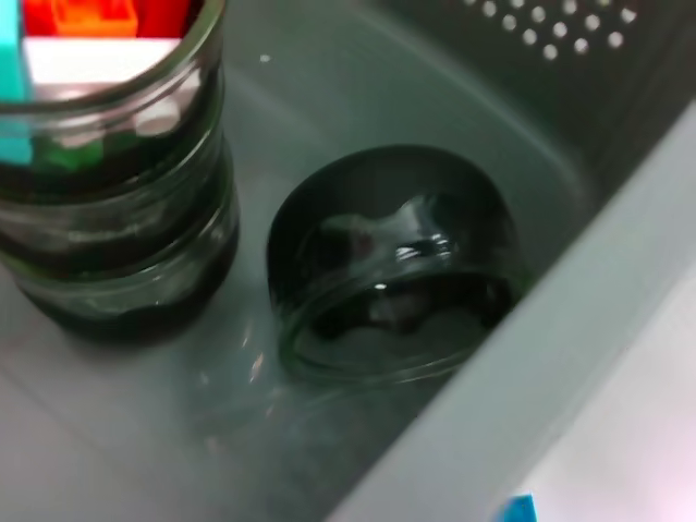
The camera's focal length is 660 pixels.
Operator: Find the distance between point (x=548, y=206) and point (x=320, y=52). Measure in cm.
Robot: 11.8 centimeters.
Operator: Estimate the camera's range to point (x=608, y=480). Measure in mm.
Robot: 216 millimeters.
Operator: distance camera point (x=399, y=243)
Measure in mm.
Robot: 169 millimeters.
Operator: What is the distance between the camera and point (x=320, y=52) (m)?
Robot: 0.292 meters.
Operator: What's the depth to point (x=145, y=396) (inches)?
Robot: 8.6 inches.
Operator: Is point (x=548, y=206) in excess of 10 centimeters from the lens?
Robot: Yep.
